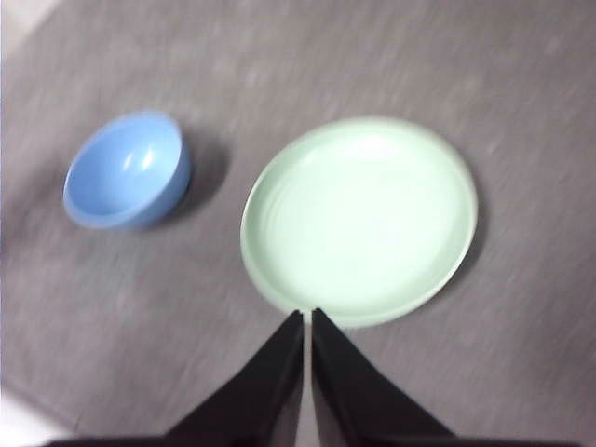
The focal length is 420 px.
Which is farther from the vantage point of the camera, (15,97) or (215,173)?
(15,97)

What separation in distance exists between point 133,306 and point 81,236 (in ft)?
0.417

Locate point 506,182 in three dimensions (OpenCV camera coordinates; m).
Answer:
(0.170, -0.034, 0.357)

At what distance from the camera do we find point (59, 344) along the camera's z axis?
41.2 cm

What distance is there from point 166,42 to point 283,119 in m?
0.266

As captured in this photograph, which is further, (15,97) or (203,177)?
(15,97)

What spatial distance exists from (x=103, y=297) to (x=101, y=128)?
0.813 feet

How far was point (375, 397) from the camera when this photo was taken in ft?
0.251

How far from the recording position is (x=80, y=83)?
62.0 centimetres

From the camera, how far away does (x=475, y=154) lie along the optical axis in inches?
14.90

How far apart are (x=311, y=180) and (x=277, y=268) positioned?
96 mm

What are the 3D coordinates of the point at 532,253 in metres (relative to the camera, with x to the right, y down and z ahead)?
(0.174, 0.024, 0.324)

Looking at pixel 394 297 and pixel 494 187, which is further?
pixel 494 187

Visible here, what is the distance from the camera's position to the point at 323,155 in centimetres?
41.6

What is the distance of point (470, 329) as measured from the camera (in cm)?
31.0

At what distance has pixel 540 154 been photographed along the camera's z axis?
360 millimetres

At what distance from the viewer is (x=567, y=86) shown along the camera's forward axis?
383 millimetres
